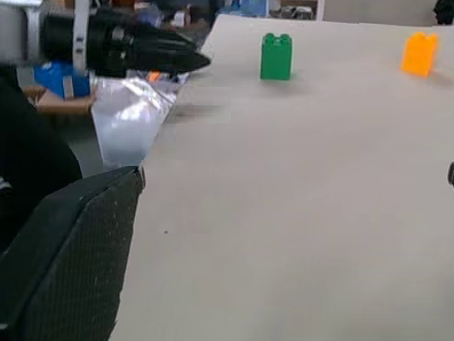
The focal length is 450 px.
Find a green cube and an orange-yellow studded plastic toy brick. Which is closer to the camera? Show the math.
Green cube: pixel (277, 50), depth ≈ 47.0 cm
Orange-yellow studded plastic toy brick: pixel (421, 47), depth ≈ 52.1 cm
Comparison: 47.0 < 52.1
Answer: green cube
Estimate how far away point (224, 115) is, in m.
0.396
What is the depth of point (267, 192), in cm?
28.9
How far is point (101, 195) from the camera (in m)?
0.081
